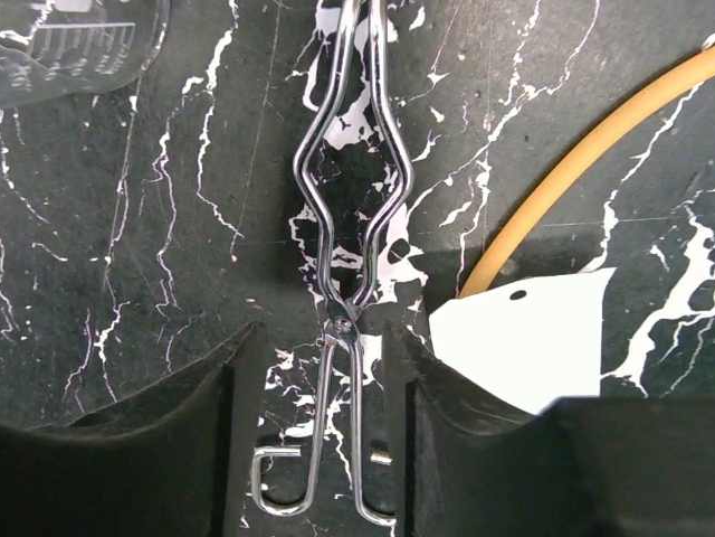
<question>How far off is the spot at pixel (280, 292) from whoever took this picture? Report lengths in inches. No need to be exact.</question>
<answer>Its depth is about 7 in.</answer>
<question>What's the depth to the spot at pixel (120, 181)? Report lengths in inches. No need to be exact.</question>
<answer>6 in or so.</answer>
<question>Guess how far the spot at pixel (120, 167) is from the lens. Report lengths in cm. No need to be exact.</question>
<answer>Close to 16 cm.</answer>
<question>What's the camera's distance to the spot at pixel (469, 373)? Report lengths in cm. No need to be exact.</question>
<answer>Looks like 18 cm.</answer>
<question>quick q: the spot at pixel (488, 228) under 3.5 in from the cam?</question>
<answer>No.</answer>
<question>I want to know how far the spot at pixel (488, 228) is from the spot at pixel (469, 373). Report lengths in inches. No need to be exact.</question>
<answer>About 2 in apart.</answer>
